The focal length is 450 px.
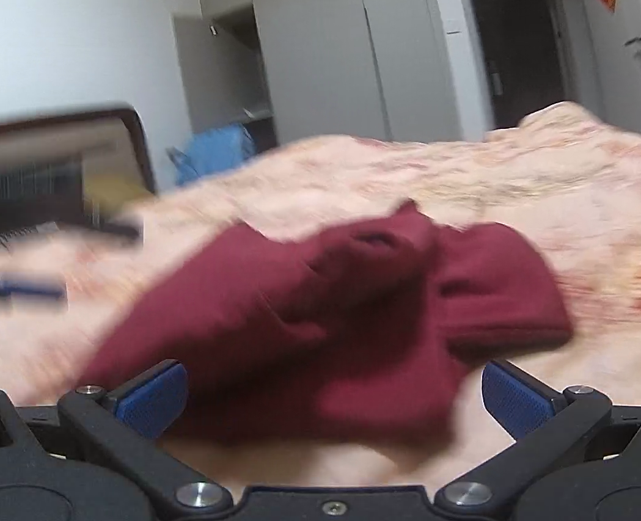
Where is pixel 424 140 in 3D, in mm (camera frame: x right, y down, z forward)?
(676, -782, 2849)

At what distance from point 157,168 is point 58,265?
213.1 centimetres

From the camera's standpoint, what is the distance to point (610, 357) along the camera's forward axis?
0.198m

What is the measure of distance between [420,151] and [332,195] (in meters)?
0.701

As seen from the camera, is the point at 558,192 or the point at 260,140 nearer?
the point at 558,192

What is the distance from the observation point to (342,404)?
0.662ft

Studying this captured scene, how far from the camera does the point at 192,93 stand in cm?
300.4

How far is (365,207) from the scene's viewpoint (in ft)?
2.255

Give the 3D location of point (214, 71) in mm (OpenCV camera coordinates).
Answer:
(-818, -1432, 3213)

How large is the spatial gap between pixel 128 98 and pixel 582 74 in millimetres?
3668

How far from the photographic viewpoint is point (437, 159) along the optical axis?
1.117 m

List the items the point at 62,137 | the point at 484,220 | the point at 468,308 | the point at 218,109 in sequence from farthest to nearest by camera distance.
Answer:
the point at 218,109 → the point at 62,137 → the point at 484,220 → the point at 468,308

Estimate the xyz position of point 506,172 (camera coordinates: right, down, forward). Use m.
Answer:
(0.294, -0.139, 0.672)

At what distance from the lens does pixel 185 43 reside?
2.939 meters

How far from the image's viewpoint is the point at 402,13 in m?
2.628

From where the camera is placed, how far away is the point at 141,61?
8.460 ft

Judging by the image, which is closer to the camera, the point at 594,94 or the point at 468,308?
the point at 468,308

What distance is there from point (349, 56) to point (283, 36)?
515 mm

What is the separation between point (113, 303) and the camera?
0.457 m

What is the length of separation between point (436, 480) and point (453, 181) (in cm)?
60.3

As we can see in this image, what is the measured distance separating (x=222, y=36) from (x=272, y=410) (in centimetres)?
369.4

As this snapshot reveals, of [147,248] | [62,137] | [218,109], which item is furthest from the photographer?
[218,109]

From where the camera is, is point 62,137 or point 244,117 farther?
point 244,117
